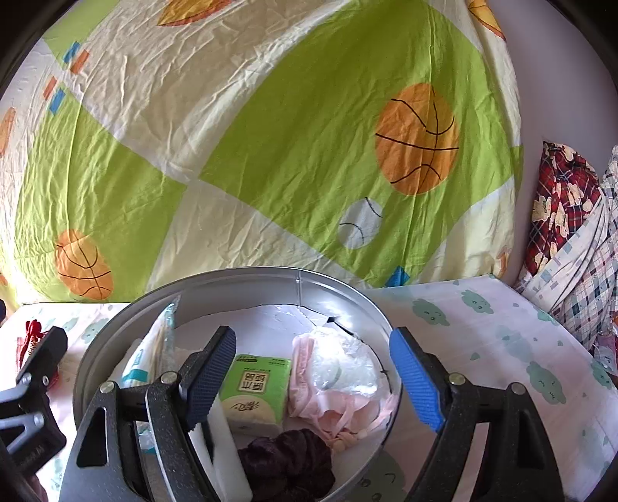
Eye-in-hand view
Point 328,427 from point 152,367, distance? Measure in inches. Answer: That's roughly 5.0 in.
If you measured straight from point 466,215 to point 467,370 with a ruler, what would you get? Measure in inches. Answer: Around 9.6 in, point to point.
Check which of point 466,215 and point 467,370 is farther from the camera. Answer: Looks like point 466,215.
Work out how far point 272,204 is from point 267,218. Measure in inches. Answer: Just about 0.8 in.
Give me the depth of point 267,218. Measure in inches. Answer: Point 267,218 sits about 11.9 in away.
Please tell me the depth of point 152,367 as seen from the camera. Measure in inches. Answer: Estimated at 4.8 in.
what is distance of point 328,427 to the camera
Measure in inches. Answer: It's about 5.4 in away.
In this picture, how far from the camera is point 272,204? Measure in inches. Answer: Depth: 11.6 in.
